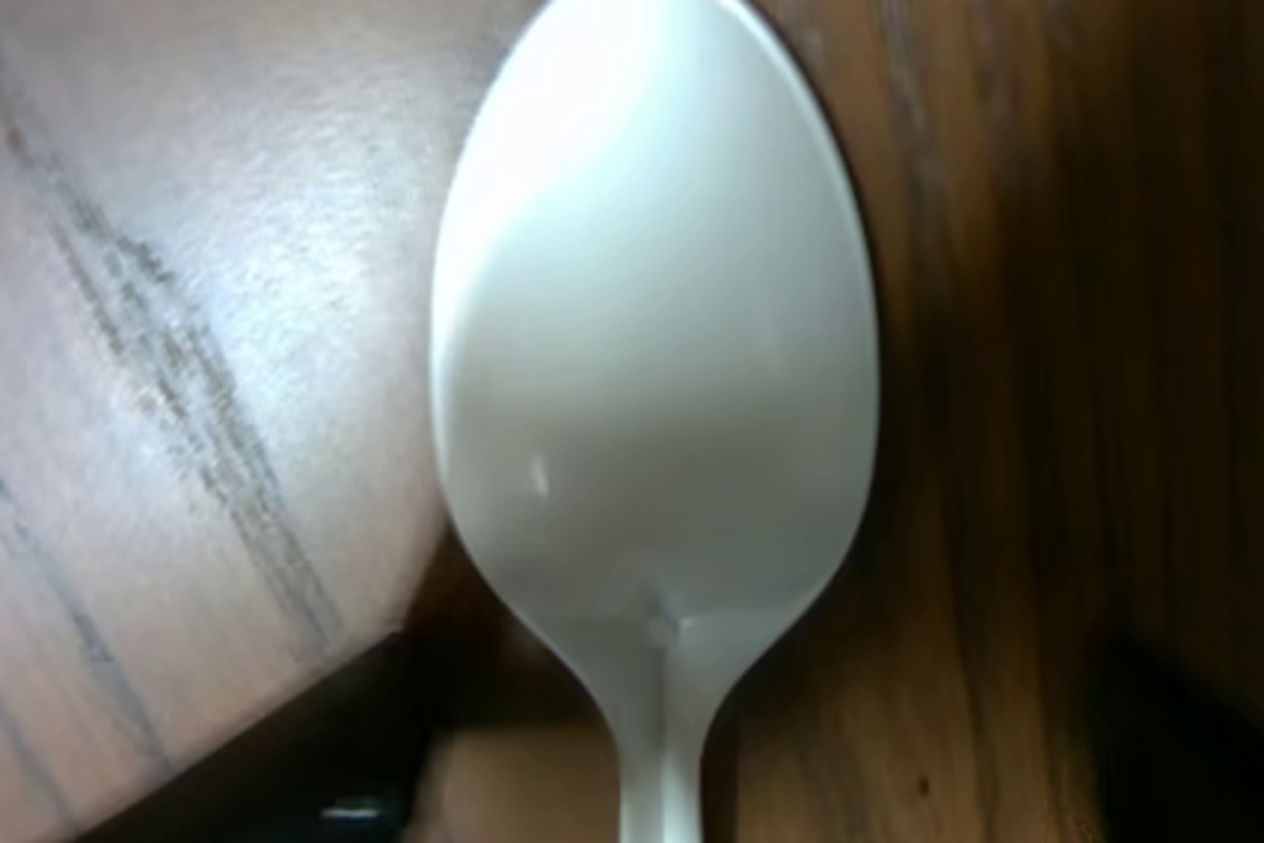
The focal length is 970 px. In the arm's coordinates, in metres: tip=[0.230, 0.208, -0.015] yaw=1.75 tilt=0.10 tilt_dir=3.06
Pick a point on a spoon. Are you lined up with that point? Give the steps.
Spoon: pixel (657, 307)
Going straight down, the gripper lands at: (737, 684)
Gap right in the picture: about -0.007 m
Gap up in the picture: about 0.040 m
Picture right, in the arm's axes = (cos(yaw), sin(yaw)) = (cos(1.75), sin(1.75)) = (-0.178, 0.984)
Picture up, in the arm's axes = (-sin(yaw), cos(yaw)) = (-0.984, -0.178)
Move = gap right * picture right + gap up * picture up = -0.007 * (-0.178, 0.984) + 0.040 * (-0.984, -0.178) = (-0.038, -0.014) m
Goal = tip + move = (0.230, 0.208) + (-0.038, -0.014) = (0.192, 0.194) m
Distance to move = sqrt((-0.038)^2 + (-0.014)^2) = 0.040 m
Lined up (within 0.02 m)? 0.040 >= 0.02, so no
